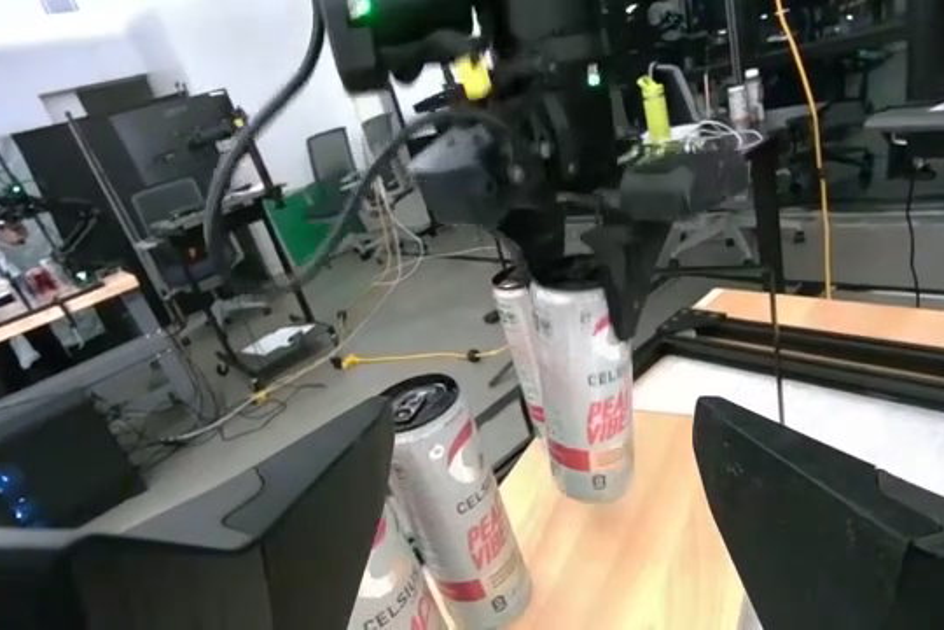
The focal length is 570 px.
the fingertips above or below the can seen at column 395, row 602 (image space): above
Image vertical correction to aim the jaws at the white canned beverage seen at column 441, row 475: down
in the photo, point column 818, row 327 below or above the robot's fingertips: above
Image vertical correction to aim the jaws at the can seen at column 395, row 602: down
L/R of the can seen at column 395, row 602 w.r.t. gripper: left
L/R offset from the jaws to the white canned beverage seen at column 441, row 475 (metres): left by 0.035
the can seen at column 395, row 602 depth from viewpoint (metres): 0.262
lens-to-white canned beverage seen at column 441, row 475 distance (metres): 0.299
